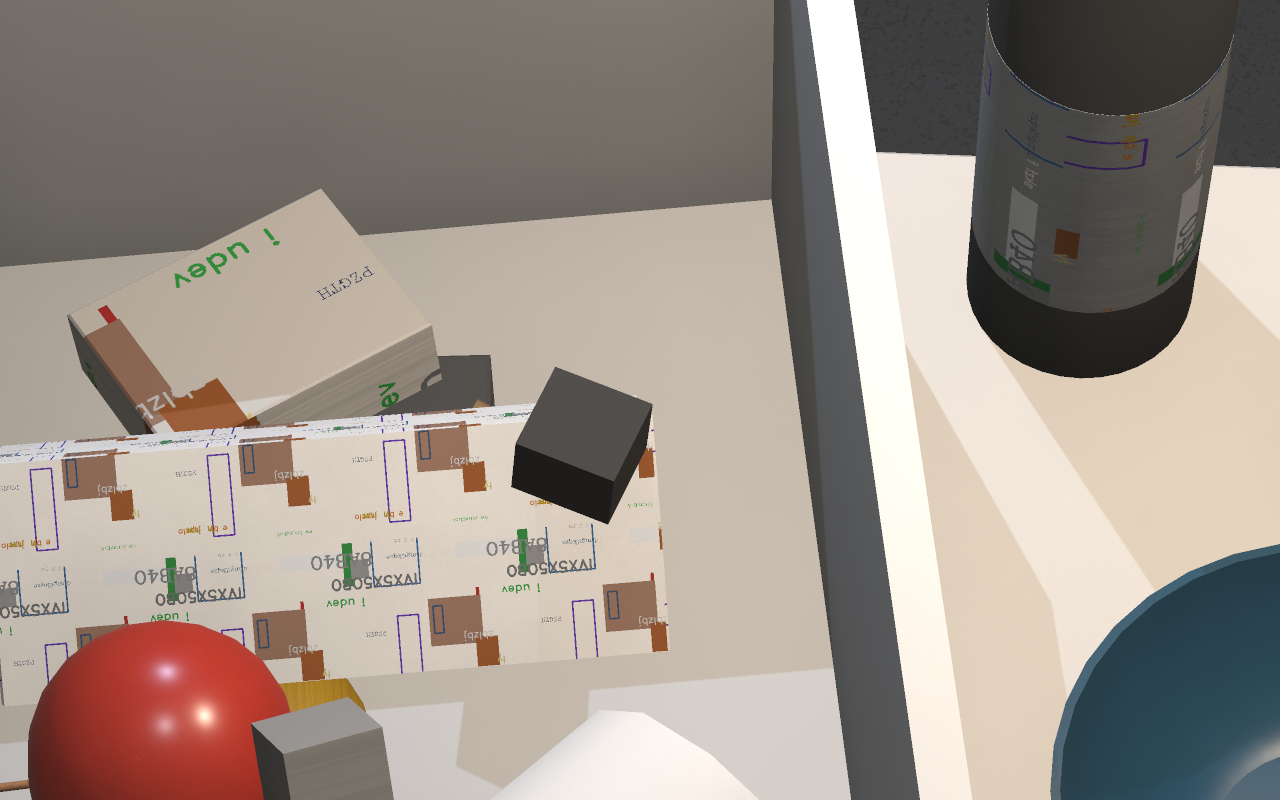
The spot at pixel (535, 274) and the box at (259, 331): distance? Approximately 0.4ft.
The spot at pixel (358, 443) and the block at (581, 445): distance? Approximately 0.2ft.
The spot at pixel (167, 337) and the spot at pixel (351, 219): distance? Approximately 0.4ft.
The spot at pixel (9, 503) and the spot at pixel (1232, 150): distance? Approximately 4.1ft.
Depth estimate for the spot at pixel (1232, 150), please. Estimated at 8.0ft.
Distance of the block at (581, 445) from the lens? Depth: 4.2ft.
What's the camera's distance to the box at (259, 331)? It's about 4.6ft away.
